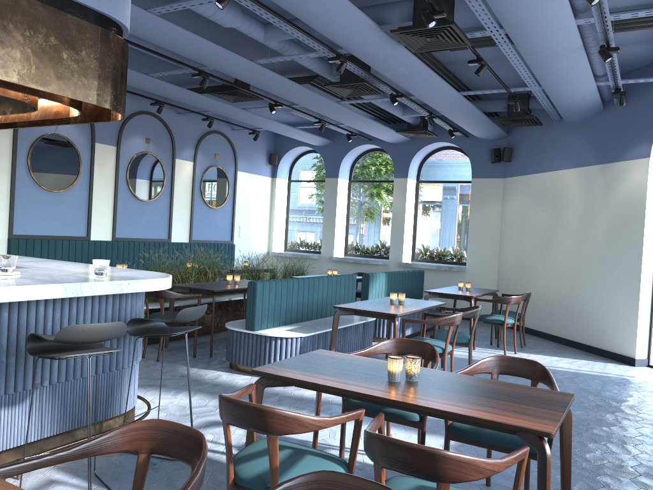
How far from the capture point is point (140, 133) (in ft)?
31.5

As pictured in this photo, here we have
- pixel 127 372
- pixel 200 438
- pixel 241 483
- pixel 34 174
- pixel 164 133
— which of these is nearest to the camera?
pixel 200 438

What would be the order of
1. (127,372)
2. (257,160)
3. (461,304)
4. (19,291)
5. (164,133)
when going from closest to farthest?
1. (19,291)
2. (127,372)
3. (164,133)
4. (461,304)
5. (257,160)

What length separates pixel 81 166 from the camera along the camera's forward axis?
28.3ft

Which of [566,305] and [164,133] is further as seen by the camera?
[164,133]

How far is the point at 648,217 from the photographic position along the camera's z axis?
7.25 m

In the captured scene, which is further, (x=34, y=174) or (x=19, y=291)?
(x=34, y=174)

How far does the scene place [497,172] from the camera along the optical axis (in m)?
10.5

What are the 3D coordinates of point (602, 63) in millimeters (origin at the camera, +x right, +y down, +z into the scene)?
(3136, -2063, 6430)

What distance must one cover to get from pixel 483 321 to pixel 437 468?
6.24 m

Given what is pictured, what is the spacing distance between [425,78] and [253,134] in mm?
5291

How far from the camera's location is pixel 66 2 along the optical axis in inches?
135

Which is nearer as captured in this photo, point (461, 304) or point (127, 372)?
point (127, 372)

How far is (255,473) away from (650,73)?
7368 millimetres

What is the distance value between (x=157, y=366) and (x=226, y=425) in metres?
3.82

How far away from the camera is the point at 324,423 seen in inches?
89.2

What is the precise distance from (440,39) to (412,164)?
19.9 feet

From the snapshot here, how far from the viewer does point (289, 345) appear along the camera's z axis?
220 inches

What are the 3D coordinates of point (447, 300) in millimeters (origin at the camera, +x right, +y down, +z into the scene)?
(2332, 1077, 10913)

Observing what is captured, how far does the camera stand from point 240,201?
12028 millimetres

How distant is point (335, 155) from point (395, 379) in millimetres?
9753

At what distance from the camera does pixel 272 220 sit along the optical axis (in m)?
13.0

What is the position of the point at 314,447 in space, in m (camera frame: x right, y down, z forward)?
(-0.07, 1.24, 3.46)
